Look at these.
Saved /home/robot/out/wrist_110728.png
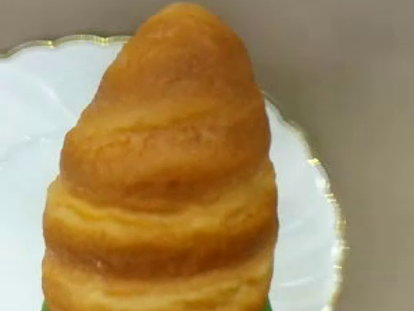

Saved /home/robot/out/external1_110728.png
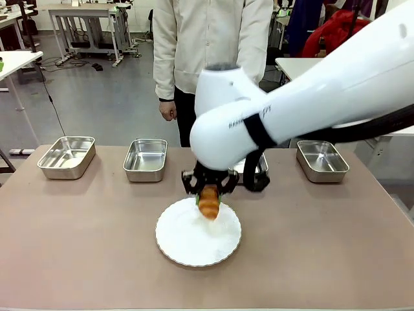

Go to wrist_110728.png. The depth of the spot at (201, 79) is 10.6 cm.
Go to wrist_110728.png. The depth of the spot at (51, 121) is 19.3 cm.
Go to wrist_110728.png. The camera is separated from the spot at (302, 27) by 19.8 cm.
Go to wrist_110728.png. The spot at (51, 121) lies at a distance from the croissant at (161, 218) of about 10.2 cm.
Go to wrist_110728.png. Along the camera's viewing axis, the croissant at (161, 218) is 10.9 cm out.
